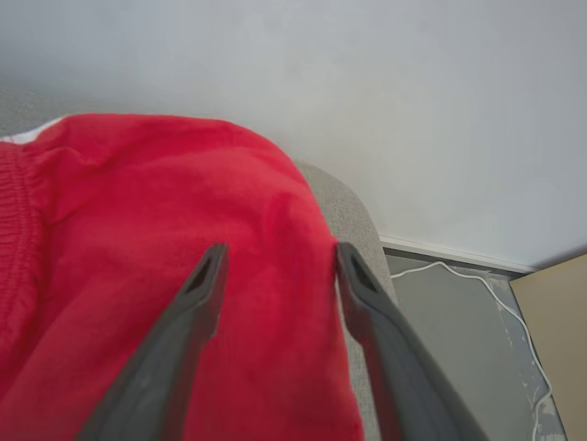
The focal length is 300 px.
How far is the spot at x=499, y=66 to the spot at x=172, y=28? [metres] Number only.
0.372
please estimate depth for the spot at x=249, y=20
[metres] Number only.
0.283
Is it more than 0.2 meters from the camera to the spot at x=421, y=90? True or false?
True
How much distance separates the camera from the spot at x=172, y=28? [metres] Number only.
0.286
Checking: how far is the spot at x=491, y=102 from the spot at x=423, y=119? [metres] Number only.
0.092
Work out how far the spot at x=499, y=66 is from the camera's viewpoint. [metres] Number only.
0.353
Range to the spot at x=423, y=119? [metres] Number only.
0.423
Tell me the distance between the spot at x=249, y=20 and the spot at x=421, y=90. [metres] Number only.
0.227
